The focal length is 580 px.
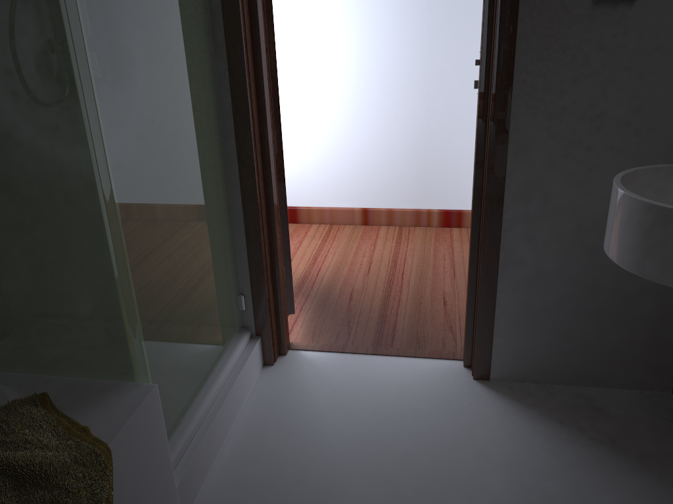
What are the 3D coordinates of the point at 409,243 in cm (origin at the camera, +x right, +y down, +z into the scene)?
(42, -5, 333)

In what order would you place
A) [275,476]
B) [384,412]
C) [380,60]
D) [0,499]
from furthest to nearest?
1. [380,60]
2. [384,412]
3. [275,476]
4. [0,499]

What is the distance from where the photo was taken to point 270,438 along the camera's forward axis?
6.10 ft

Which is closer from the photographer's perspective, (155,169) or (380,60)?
(155,169)

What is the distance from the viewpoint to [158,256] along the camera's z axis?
1494mm

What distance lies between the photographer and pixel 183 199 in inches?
64.1

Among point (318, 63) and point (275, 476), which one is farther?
point (318, 63)

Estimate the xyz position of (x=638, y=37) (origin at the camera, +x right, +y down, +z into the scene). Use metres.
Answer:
(0.83, -0.59, 1.60)

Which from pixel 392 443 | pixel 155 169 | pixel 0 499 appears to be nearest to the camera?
pixel 0 499

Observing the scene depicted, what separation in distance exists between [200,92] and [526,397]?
146 centimetres

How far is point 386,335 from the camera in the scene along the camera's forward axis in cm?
241

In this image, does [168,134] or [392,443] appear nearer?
[168,134]

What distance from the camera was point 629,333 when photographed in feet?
6.36

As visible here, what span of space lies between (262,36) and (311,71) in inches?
59.7

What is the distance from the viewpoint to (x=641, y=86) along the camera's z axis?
1.65 m

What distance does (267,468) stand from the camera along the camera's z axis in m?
1.74

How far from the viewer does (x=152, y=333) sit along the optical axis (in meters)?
1.48

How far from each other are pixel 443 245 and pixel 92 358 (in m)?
2.24

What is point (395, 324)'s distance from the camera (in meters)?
2.49

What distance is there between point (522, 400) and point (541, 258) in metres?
0.50

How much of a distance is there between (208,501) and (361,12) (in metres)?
2.58

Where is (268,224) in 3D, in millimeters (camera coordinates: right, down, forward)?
(-245, -98, 2096)

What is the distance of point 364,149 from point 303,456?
2.11 metres
